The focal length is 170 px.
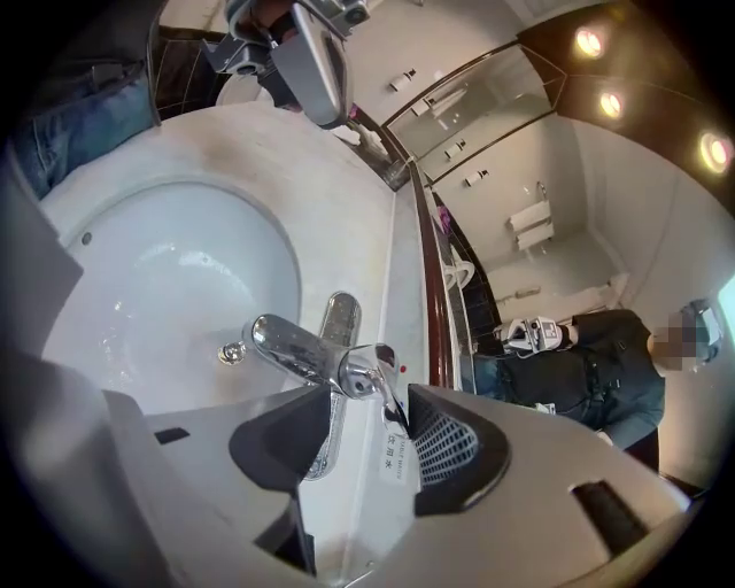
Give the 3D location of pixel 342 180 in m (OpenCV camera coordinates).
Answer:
(-0.074, -0.327, 0.438)

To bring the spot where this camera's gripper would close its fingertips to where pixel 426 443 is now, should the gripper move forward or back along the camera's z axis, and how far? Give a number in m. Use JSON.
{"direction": "back", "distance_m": 0.032}

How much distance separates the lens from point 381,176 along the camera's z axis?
68.2cm

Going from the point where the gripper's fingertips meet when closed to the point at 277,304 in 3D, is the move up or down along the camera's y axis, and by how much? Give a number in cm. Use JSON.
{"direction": "up", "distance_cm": 4.1}

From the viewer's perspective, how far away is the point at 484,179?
99.2cm

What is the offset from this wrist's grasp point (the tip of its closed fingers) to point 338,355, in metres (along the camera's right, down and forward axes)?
(-0.024, 0.007, 0.063)

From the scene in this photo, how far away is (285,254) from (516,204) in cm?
166.0

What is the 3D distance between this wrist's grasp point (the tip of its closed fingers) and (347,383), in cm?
5.6

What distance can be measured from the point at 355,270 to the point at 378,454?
12.31 inches

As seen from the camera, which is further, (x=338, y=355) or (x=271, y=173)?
(x=271, y=173)

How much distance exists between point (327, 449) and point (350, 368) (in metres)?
0.139

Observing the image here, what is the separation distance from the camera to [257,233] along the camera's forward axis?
0.227 meters

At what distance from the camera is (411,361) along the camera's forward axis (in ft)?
0.809

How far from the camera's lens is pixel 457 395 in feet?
0.247

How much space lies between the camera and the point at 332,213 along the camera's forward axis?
354 millimetres

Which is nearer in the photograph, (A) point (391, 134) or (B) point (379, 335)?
(B) point (379, 335)

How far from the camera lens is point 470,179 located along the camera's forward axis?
100.7 cm

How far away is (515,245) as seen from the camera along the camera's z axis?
1302 mm

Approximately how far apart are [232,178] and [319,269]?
0.215 meters

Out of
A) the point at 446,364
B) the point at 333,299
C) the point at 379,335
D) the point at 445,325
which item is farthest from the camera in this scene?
the point at 379,335

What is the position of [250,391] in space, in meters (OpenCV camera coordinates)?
(-0.132, 0.106, 0.158)

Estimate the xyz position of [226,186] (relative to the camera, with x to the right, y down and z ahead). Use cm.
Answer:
(-22.5, -17.4, 20.2)

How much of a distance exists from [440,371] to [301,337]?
17.1cm

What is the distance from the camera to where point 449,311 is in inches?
9.90

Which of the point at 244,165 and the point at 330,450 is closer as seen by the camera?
the point at 330,450

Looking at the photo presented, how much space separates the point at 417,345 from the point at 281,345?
0.200 m

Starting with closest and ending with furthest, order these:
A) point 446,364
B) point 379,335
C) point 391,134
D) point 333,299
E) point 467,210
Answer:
1. point 446,364
2. point 333,299
3. point 379,335
4. point 391,134
5. point 467,210
